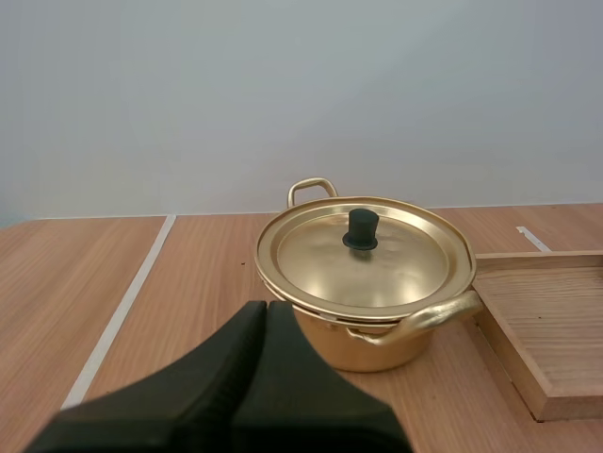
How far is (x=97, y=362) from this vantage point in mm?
283

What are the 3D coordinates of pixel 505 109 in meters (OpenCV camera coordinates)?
(0.243, -0.144, 0.448)

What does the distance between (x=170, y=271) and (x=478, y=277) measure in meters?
0.315

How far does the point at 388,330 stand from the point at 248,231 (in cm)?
27.2

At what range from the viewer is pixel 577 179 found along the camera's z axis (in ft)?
1.657

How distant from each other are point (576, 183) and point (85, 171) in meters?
0.657

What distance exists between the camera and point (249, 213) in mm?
502

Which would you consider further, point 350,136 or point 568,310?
point 350,136

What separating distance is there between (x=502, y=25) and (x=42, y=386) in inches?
21.43

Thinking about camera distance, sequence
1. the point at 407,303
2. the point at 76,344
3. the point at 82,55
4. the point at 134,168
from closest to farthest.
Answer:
the point at 407,303
the point at 76,344
the point at 82,55
the point at 134,168

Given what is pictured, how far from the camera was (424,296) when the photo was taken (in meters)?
0.242

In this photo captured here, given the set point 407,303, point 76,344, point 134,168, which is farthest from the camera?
point 134,168

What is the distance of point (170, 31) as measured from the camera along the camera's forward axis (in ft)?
1.248

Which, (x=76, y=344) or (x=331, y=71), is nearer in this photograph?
(x=76, y=344)

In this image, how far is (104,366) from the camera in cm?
28.0

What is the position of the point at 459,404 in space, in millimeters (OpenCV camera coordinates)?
(105, 124, 251)

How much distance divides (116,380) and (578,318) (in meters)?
0.377

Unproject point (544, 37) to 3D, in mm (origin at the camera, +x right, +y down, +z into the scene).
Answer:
(264, -211, 406)

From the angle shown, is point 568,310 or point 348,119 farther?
point 348,119

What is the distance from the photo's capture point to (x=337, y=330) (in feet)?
0.787

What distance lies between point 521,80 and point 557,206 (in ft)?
0.642

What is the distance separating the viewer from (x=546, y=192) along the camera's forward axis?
0.513m

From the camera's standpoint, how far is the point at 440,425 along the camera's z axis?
23.8cm
